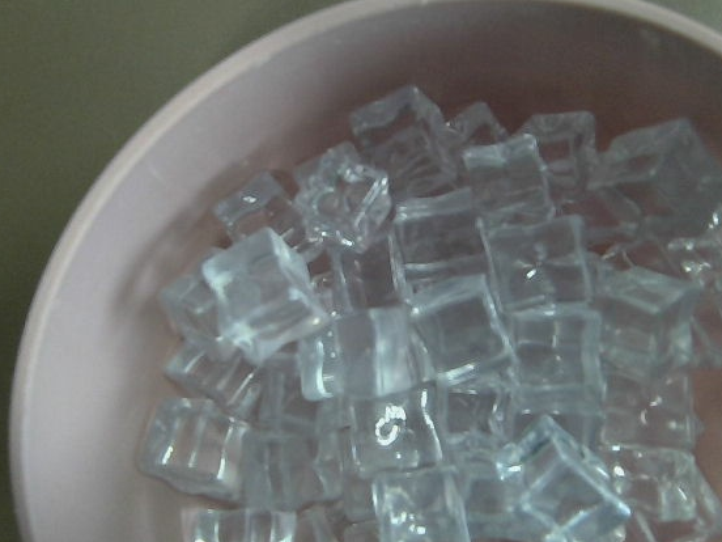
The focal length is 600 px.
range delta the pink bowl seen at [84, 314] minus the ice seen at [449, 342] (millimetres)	-28
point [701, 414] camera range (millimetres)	193
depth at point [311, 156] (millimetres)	173
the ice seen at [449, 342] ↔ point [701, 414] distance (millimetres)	92
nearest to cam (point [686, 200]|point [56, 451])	point [56, 451]
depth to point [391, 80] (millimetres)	153
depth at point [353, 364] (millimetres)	158
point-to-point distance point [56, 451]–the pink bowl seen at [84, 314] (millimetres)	31
